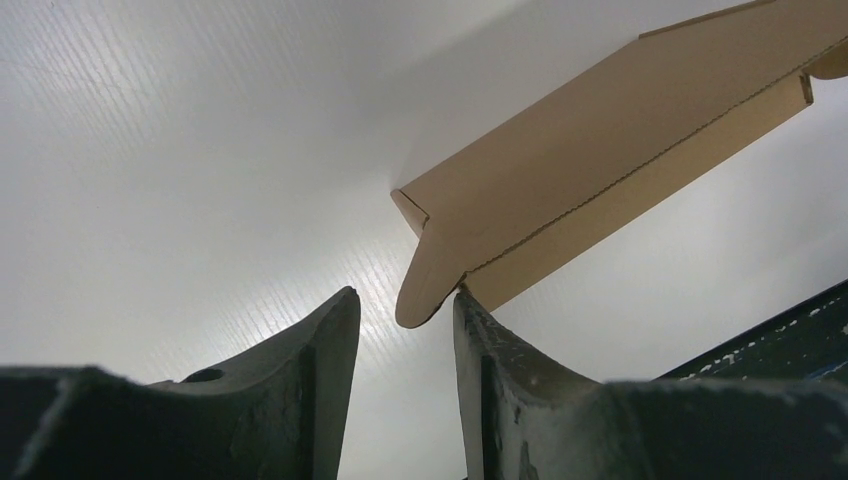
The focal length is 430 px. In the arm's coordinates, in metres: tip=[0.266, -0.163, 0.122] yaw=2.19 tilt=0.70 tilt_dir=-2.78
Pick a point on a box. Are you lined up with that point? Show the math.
Box: pixel (631, 130)
Going straight down, the gripper lands at: (373, 231)
Error right in the picture ≈ 0.087 m
Error up in the picture ≈ 0.056 m
Picture right, in the arm's axes = (cos(yaw), sin(yaw)) = (cos(2.19), sin(2.19)) = (-0.580, 0.814)
Picture up, in the arm's axes = (-sin(yaw), cos(yaw)) = (-0.814, -0.580)
Move = error right × picture right + error up × picture up = 0.087 × (-0.580, 0.814) + 0.056 × (-0.814, -0.580) = (-0.096, 0.038) m
Goal = tip + move = (0.266, -0.163) + (-0.096, 0.038) = (0.170, -0.125) m
Distance to move = √((-0.096)² + 0.038²) = 0.103 m
Lined up (within 0.02 m)? 0.103 ≥ 0.02, so no
